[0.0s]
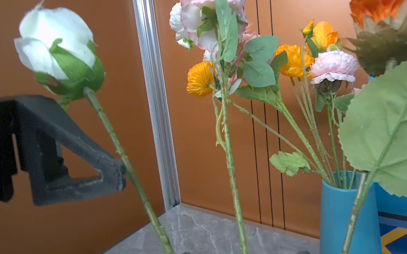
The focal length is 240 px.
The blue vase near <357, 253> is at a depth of 12.2 in.
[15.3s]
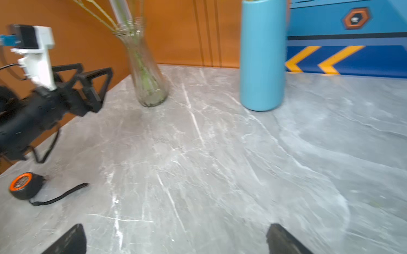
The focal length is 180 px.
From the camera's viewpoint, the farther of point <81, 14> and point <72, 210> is point <81, 14>.
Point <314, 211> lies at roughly 11.5 in from the camera.
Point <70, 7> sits 22.6 in from the camera.
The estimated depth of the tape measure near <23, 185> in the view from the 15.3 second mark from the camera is 13.8 in.
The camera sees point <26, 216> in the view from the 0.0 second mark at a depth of 24.3 in.
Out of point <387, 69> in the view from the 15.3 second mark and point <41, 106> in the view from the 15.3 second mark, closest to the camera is point <41, 106> in the view from the 15.3 second mark.
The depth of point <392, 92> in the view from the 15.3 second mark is 17.5 in.
